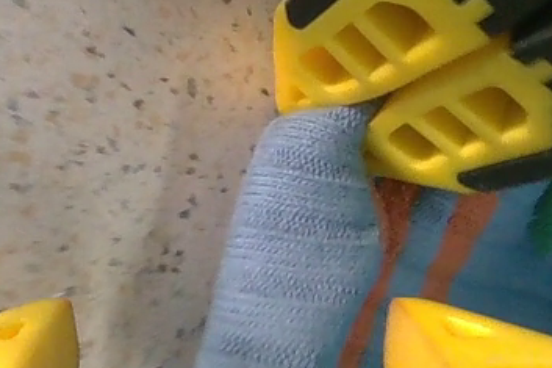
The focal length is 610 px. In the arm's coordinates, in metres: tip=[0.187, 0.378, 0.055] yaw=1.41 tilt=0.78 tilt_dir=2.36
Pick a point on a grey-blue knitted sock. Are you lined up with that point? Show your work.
Grey-blue knitted sock: pixel (302, 260)
Spot straight below the gripper: (126, 292)
Error right in the image: about 0.025 m
Error up in the image: about 0.007 m
Image right, in the arm's axes = (cos(yaw), sin(yaw)) = (cos(1.41), sin(1.41)) = (0.160, 0.987)
Image up, in the arm's axes = (-sin(yaw), cos(yaw)) = (-0.987, 0.160)
Move = error right * image right + error up * image up = 0.025 * (0.160, 0.987) + 0.007 * (-0.987, 0.160) = (-0.003, 0.026) m
Target = tip + move = (0.187, 0.378) + (-0.003, 0.026) = (0.184, 0.404) m
Distance to move = sqrt((-0.003)^2 + 0.026^2) = 0.026 m
Lined up (within 0.02 m)? 0.026 >= 0.02, so no
